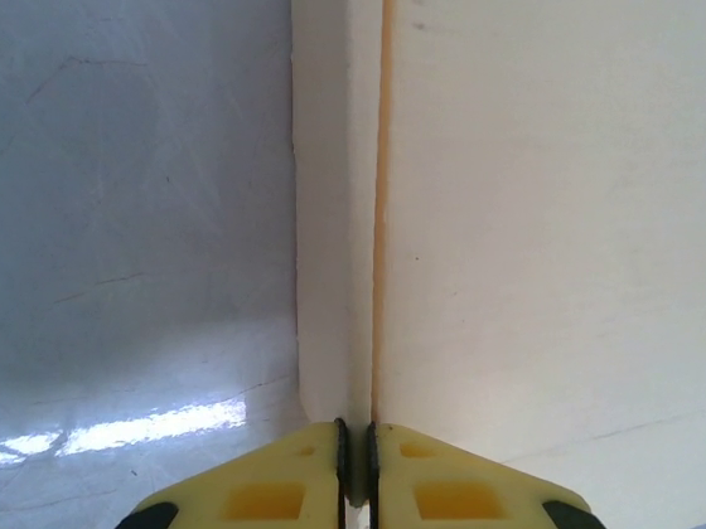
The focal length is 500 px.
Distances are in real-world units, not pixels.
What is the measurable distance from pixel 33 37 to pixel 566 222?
0.418 ft

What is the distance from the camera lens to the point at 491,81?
117 mm

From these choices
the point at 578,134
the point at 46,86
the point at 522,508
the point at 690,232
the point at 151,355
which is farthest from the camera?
the point at 690,232

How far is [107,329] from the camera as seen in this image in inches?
4.02

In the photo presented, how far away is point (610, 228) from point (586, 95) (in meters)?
0.039

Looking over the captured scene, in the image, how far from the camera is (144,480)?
11.4cm

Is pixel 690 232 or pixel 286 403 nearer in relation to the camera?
pixel 286 403

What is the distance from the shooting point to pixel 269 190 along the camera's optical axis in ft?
0.365

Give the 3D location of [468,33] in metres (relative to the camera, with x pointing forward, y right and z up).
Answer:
(0.112, 0.026, 0.053)

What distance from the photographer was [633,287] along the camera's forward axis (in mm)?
152

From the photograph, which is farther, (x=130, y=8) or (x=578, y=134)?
(x=578, y=134)

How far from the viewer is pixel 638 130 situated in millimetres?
140

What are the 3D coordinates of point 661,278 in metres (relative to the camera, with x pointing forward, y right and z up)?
(0.157, 0.099, -0.005)

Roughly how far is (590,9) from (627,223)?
61 millimetres

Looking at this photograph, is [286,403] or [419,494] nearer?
[419,494]

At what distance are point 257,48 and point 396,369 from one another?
0.258ft

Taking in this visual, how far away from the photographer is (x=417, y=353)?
0.122 m

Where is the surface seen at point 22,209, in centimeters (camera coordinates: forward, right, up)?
(9.0, -6.1, 1.0)

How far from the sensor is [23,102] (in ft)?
0.283

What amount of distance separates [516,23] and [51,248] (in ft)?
0.369

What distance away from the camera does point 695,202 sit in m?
0.157

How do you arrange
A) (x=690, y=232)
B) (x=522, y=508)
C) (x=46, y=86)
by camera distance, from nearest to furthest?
(x=522, y=508) < (x=46, y=86) < (x=690, y=232)

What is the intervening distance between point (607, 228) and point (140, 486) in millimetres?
141
